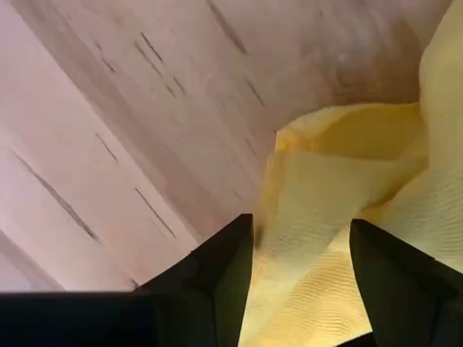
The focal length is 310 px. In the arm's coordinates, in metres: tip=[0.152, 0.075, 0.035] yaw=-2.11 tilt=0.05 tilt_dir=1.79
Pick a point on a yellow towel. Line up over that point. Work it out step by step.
Yellow towel: at (427, 183)
Spot straight below the gripper: (303, 222)
Offset right in the image ≈ 0.042 m
Offset up in the image ≈ 0.016 m
Image right, in the arm's axes = (cos(yaw), sin(yaw)) = (cos(-2.11), sin(-2.11)) = (-0.513, -0.858)
Image up, in the arm's axes = (-sin(yaw), cos(yaw)) = (0.858, -0.513)
Move = offset right · image right + offset up · image up = 0.042 · (-0.513, -0.858) + 0.016 · (0.858, -0.513) = (-0.008, -0.044) m
New position = tip + move = (0.152, 0.075) + (-0.008, -0.044) = (0.144, 0.031) m
Length of the move = √((-0.008)² + (-0.044)²) = 0.045 m
Lined up before the move (within 0.02 m)? 0.045 ≥ 0.02, so no
